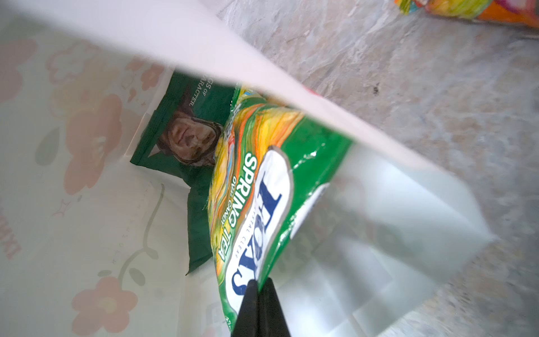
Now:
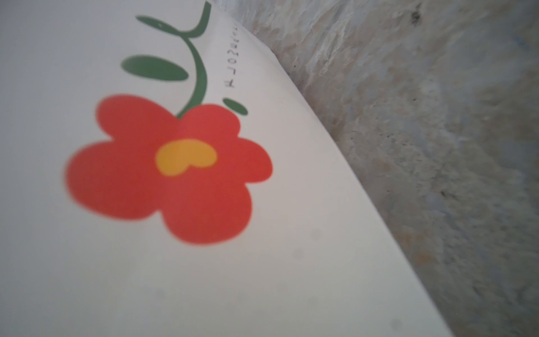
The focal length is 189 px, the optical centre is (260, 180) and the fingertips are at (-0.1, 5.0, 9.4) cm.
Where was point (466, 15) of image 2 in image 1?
[400, 97]
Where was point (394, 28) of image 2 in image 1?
[363, 93]
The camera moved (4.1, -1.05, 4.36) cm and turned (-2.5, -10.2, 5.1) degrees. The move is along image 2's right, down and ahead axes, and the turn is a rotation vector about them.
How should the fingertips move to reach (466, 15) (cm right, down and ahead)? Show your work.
Match in image 1: (400, 97)
Lens distortion: small, but non-square pixels can throw off triangulation
Depth by eye ~ 8.8 cm
Right of the camera ~ 9.5 cm
Down from the camera ~ -7.2 cm
From the fingertips = (right, down, depth) - fingertips = (9.5, -7.2, 8.8) - (-0.1, 5.0, 9.4) = (9.6, -12.2, -0.6) cm
Between the fingers? no
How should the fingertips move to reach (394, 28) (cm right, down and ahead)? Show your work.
Match in image 1: (363, 93)
Lens distortion: small
Without the rotation = (363, 93) rotated by (2.5, 10.2, -5.1) degrees = (405, 59)
Disparity in y = 59 - 28 = 31 px
Pixels from centre = 59 - 180 = -121 px
Depth = (focal length * move down - pixels from centre * move ahead) / disparity = (189 * (-1.05) - (-121) * 4.36) / 31 = (-198.45 - (-527.56)) / 31 = 329.11 / 31 = 10.6 cm
Right of the camera ~ 7.5 cm
Down from the camera ~ -8.0 cm
From the fingertips = (right, down, depth) - fingertips = (7.5, -8.0, 10.6) - (-0.1, 5.0, 9.4) = (7.6, -13.0, 1.2) cm
Between the fingers? no
